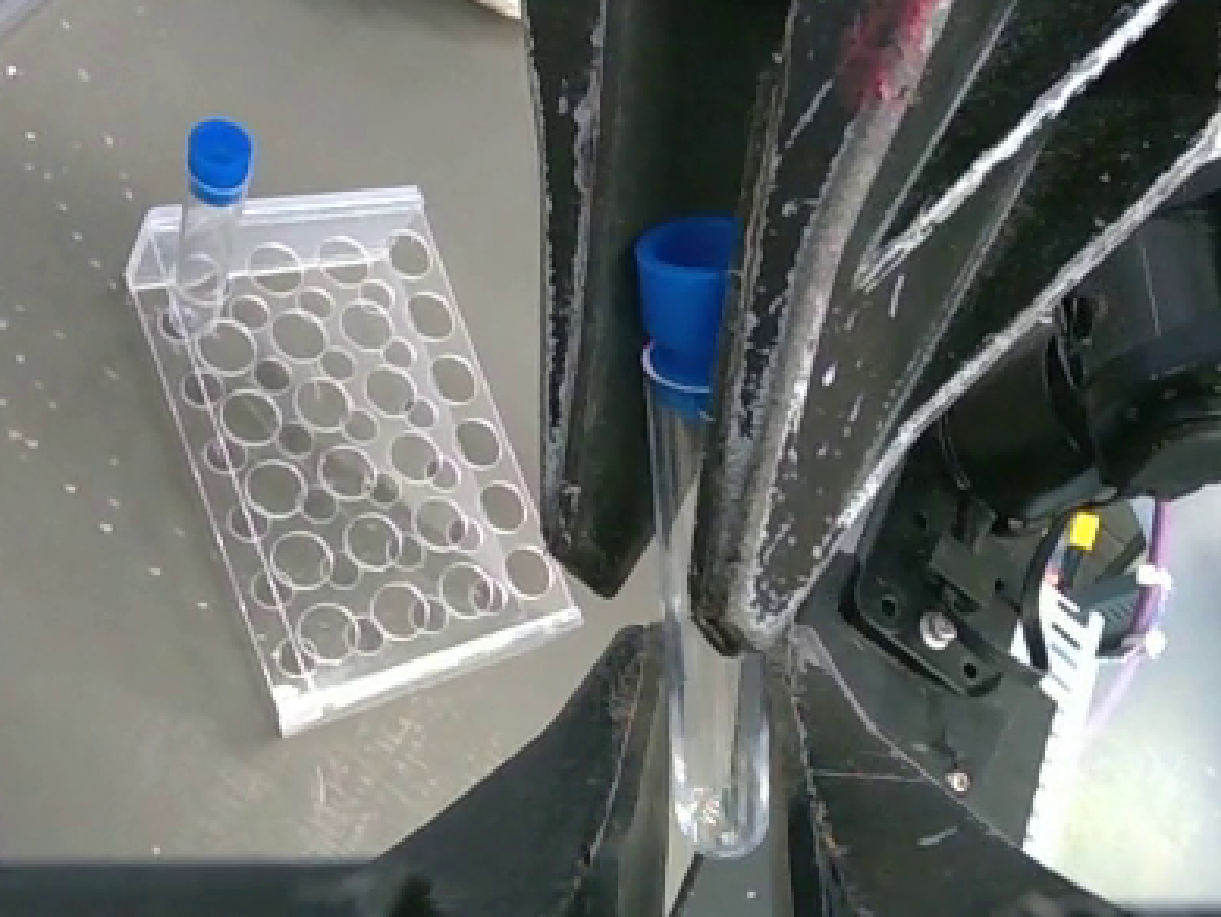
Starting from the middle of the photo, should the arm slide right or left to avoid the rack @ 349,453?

Right

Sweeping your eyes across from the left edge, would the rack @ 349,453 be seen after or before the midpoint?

Before

